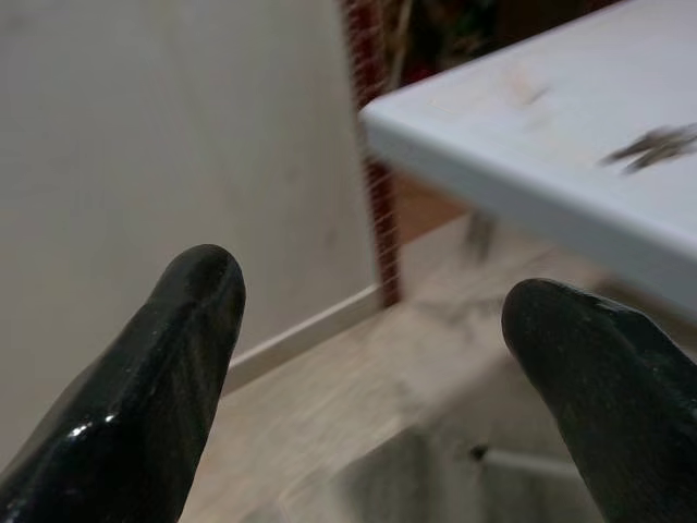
The straight-line distance between the surface at (550, 381) and the surface at (506, 130) is 31.0 cm.
The straight-line distance between the surface at (426, 485) and the surface at (321, 48) is 86.7 cm.
The straight-line distance between the surface at (597, 326) and the surface at (292, 220) is 89.3 cm.
Looking through the camera, the surface at (321, 48) is about 82.9 cm away.
The surface at (550, 381) sits 8.7 cm from the camera.
Between the surface at (506, 130) and the surface at (292, 220), the one that comes first in depth is the surface at (506, 130).
Seen from the camera, the surface at (426, 485) lies at a depth of 86.1 cm.
